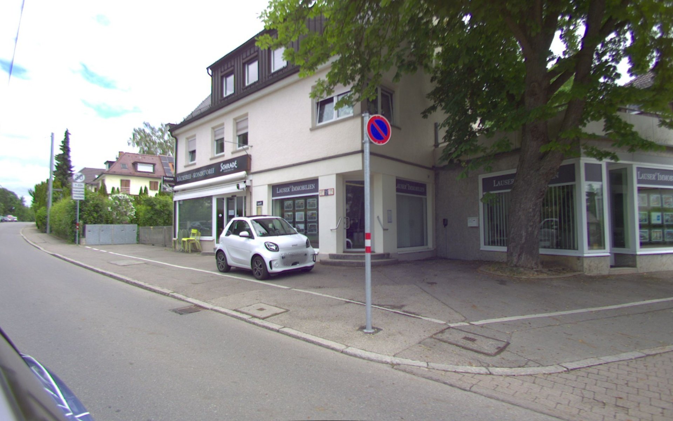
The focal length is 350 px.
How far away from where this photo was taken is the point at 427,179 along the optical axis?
13.0 metres

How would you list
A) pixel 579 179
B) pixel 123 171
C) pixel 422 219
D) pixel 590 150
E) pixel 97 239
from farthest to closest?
pixel 123 171, pixel 97 239, pixel 422 219, pixel 579 179, pixel 590 150

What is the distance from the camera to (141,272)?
10.7 meters

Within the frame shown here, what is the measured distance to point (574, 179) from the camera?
8895mm

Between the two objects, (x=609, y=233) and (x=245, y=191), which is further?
(x=245, y=191)

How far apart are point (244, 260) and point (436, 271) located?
501cm

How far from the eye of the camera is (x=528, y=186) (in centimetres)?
850

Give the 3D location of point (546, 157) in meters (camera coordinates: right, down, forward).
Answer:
(5.09, -1.20, 8.27)

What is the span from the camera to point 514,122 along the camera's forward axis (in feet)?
26.5

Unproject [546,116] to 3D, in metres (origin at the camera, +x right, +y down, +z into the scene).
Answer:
(4.47, -1.86, 7.24)

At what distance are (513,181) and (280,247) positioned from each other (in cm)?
715

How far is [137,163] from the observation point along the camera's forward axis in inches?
2174

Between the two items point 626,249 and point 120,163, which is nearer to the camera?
point 626,249

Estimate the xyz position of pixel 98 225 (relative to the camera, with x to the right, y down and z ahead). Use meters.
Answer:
(-14.64, 1.01, 22.01)

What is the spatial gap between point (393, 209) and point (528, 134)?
14.5 ft

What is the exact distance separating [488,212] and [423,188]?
253 cm

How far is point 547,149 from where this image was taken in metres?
7.75

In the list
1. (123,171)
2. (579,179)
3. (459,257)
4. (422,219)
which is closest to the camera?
(579,179)

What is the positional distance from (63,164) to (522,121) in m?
74.6

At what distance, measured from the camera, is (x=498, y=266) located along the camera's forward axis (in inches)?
371

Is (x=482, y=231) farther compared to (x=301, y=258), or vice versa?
(x=482, y=231)

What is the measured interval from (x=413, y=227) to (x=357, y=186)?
284 cm

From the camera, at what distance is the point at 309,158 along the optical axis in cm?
1170
